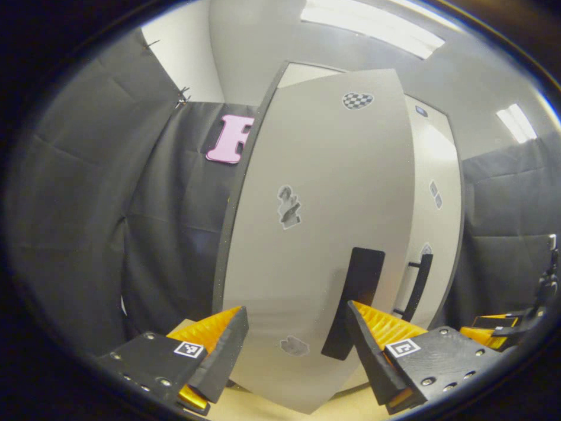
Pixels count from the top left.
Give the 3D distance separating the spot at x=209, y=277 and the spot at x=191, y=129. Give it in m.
0.900 m
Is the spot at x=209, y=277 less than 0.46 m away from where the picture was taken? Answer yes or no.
No
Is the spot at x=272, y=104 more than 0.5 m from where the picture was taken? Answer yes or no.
No
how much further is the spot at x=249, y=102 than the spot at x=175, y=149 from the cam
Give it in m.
1.531 m
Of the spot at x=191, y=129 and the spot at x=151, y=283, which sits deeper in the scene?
The spot at x=191, y=129
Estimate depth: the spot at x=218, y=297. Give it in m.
0.291 m
